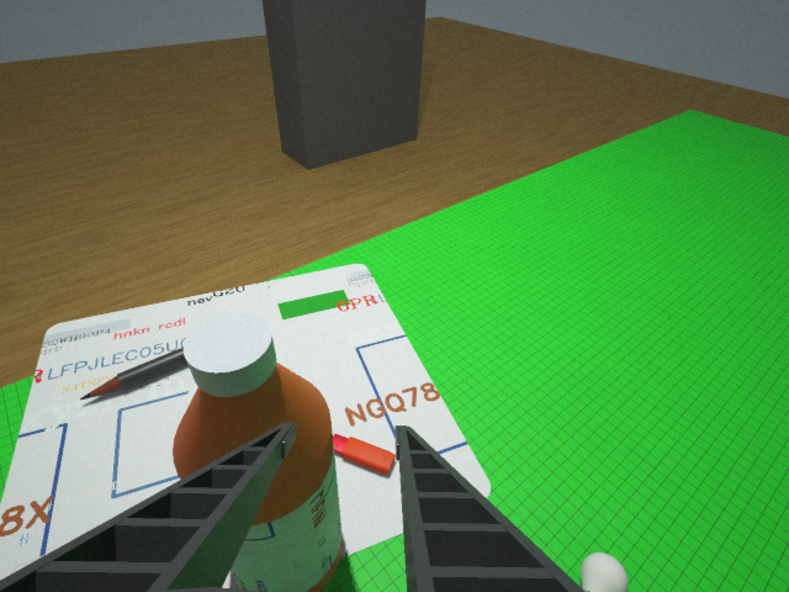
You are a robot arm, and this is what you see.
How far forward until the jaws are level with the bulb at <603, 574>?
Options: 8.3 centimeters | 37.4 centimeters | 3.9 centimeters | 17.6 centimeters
8.3 centimeters
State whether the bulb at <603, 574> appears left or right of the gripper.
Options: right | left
right
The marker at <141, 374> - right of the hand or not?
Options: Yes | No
No
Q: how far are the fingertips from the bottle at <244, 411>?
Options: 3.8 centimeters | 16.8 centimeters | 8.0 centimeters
3.8 centimeters
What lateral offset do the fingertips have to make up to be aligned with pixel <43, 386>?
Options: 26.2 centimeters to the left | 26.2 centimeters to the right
26.2 centimeters to the left
